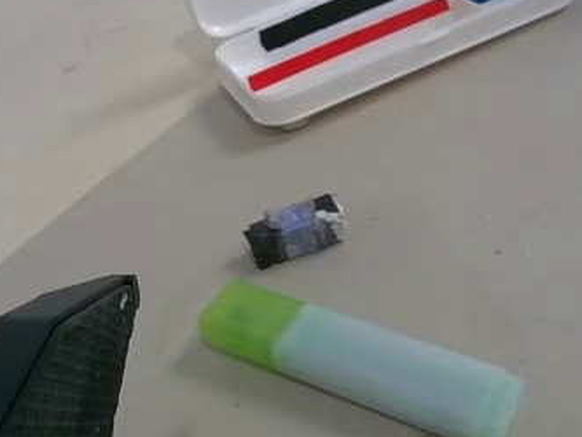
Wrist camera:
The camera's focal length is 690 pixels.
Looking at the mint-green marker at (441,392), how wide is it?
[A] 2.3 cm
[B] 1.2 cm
[A] 2.3 cm

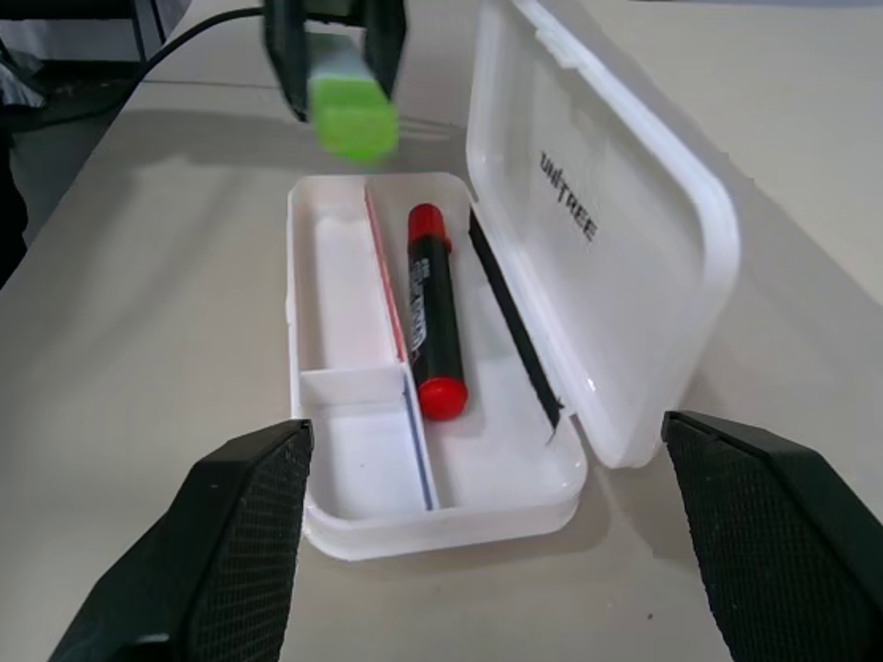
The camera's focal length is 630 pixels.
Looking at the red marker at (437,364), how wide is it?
1.6 cm

